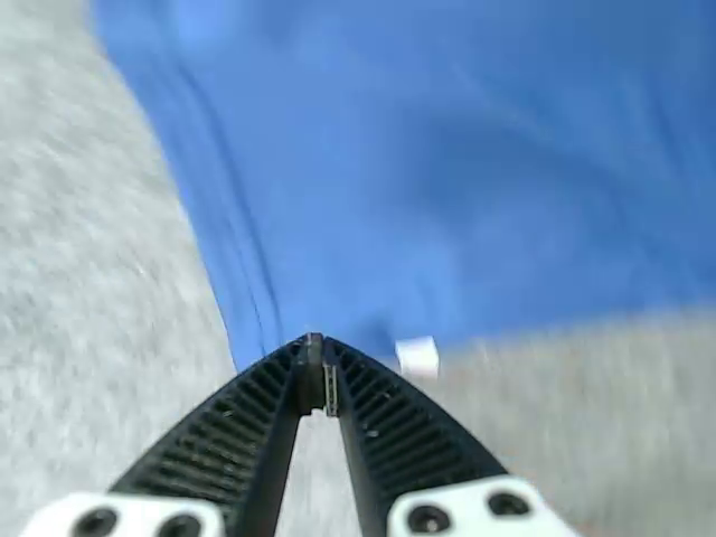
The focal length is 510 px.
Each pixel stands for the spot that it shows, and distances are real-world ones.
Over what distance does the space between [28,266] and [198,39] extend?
0.102 metres

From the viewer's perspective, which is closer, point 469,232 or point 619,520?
point 469,232

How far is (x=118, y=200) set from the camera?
17.4cm

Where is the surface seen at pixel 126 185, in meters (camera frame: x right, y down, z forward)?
(-0.073, -0.027, 0.172)

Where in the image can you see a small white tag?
(416, 356)

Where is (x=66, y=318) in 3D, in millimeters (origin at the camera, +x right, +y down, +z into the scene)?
(-103, 20, 191)

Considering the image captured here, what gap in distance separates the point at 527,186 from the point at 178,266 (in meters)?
0.123

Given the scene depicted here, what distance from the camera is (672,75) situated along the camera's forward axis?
155 millimetres

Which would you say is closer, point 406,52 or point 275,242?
point 406,52

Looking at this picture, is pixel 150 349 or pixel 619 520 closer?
pixel 150 349

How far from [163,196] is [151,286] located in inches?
1.36

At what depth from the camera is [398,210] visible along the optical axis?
17.2 centimetres

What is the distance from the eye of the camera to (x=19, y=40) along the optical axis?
158mm

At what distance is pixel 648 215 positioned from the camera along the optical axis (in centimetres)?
17.1

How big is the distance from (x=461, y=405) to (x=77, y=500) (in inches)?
6.01

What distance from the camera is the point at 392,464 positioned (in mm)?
84

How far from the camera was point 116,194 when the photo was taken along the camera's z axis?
17.3 cm

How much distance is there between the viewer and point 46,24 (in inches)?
6.14
